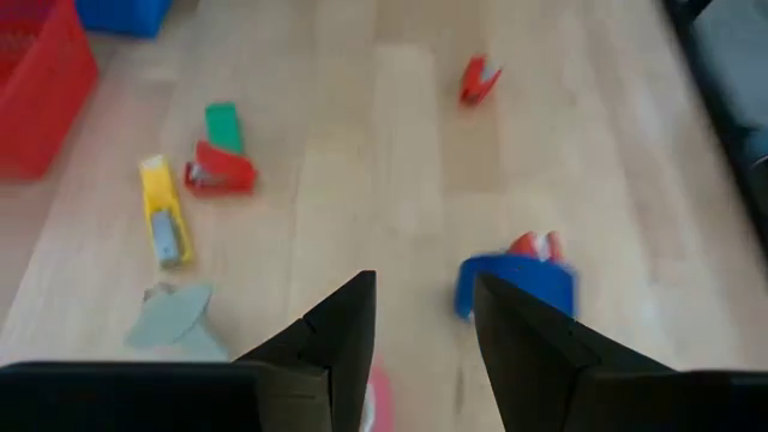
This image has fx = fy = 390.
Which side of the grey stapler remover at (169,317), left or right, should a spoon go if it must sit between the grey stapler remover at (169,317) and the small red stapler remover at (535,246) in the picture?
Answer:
right
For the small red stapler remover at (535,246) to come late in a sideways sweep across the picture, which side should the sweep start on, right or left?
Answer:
left
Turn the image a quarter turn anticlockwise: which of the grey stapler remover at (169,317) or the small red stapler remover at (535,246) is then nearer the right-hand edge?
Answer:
the grey stapler remover
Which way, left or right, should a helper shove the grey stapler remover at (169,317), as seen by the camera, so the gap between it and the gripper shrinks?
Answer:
right
